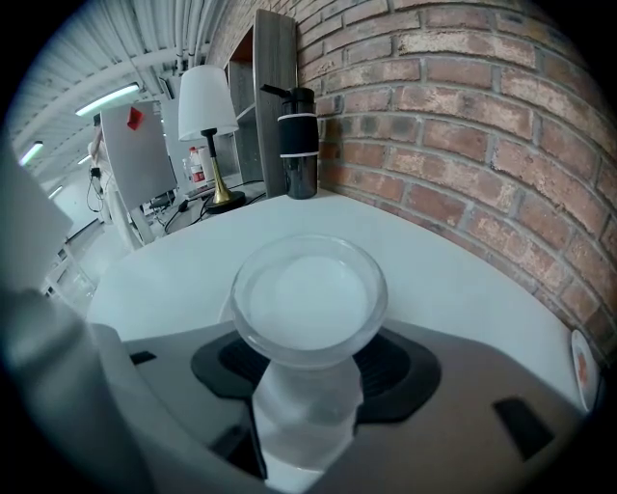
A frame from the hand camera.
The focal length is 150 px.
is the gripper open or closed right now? closed around a clear glass-like object
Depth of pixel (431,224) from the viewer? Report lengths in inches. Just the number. 8.9
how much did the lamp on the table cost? i can't tell the lamp's price from a photo.
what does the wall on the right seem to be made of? it looks like it's made of reddish bricks with mortar between them.
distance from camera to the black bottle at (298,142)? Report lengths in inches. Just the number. 10.5
